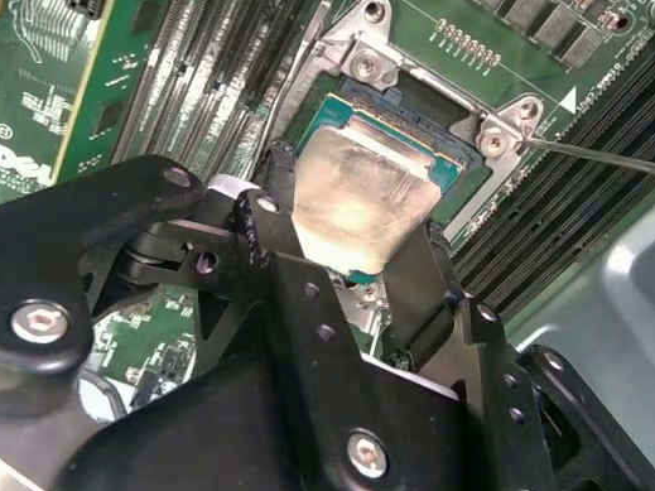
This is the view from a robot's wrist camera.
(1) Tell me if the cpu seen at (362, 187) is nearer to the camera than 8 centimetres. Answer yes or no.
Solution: no
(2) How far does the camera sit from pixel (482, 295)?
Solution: About 19.6 centimetres.
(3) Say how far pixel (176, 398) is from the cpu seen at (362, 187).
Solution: 9.1 centimetres
